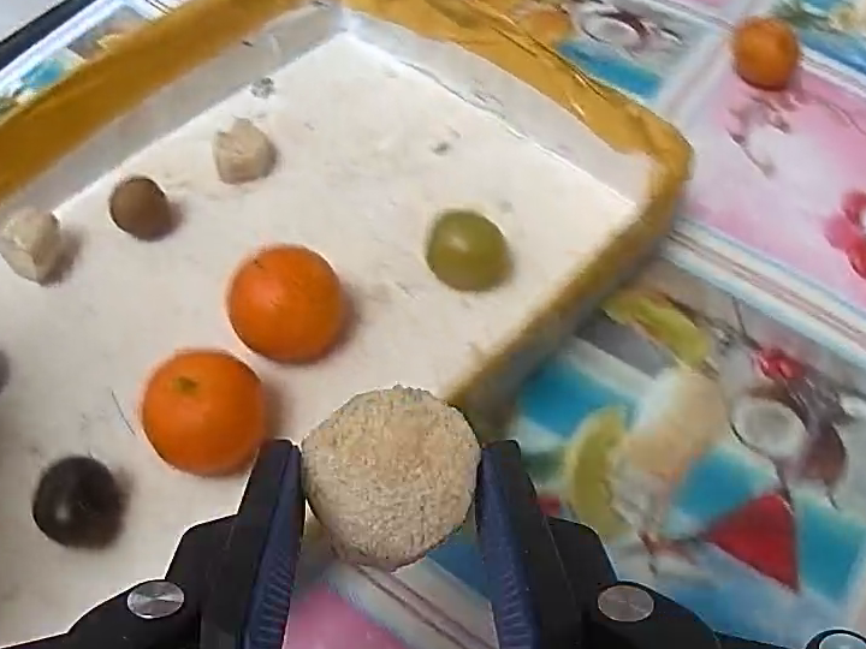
1. Before the grasp: does the green fruit located at 469,256 fit within a 4 centimeters grip aperture? Reply YES or NO.
YES.
2. what is distance of the dark fruit located at 75,500 to the camera
Give it in cm. Answer in a sentence.
The dark fruit located at 75,500 sits 18.0 centimeters from the camera.
3. How far away from the viewer does the green fruit located at 469,256 sit (cm)? Answer in a sentence.
The camera's distance to the green fruit located at 469,256 comes out to 22.4 centimeters.
